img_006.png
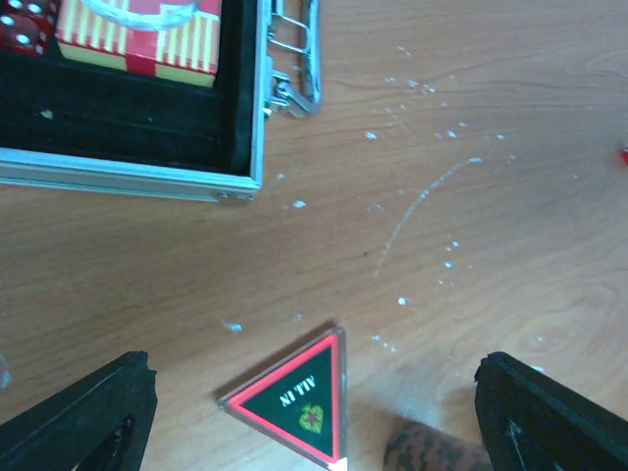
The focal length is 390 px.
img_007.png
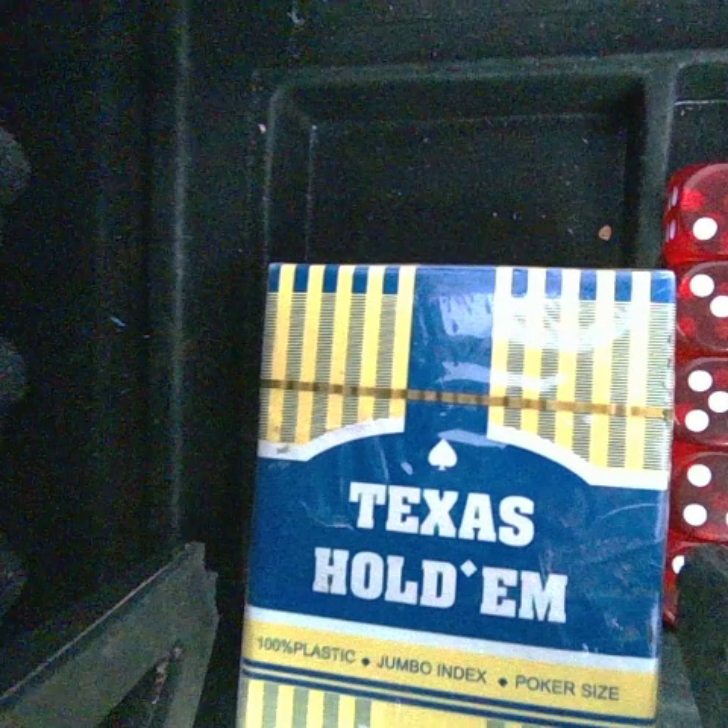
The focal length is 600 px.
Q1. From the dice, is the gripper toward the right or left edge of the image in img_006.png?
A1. right

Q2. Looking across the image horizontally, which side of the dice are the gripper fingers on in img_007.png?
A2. left

